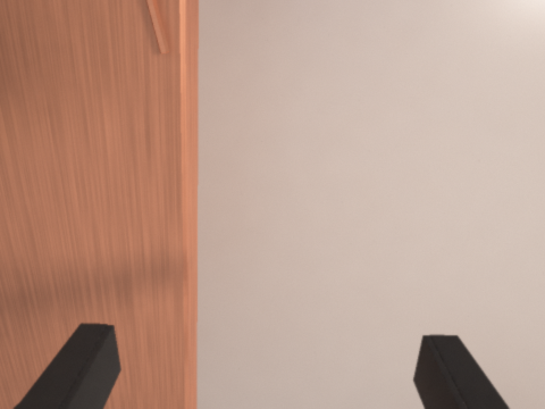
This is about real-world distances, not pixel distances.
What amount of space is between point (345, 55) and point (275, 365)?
34.94 inches

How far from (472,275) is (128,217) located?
102.6 centimetres

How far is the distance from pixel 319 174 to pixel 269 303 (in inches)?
15.83

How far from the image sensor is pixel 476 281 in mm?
1040

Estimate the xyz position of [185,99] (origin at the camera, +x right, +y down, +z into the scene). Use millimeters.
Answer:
(-40, -49, 182)

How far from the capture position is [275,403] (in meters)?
1.272

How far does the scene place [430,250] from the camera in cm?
100.9

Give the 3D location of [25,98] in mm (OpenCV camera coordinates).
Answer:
(-117, -50, 184)

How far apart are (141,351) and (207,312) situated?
2.990 ft

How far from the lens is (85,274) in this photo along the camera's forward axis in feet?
0.740

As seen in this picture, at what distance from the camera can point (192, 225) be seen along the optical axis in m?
0.225

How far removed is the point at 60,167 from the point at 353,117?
0.755 m

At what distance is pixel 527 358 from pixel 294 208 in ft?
2.612

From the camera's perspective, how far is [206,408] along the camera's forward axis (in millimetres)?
1299

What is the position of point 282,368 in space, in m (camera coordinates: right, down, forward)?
(0.028, 0.496, 1.206)

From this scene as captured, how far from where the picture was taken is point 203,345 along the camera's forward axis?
118.3cm

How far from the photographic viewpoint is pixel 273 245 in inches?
40.32

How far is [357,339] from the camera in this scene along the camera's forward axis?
1.142m
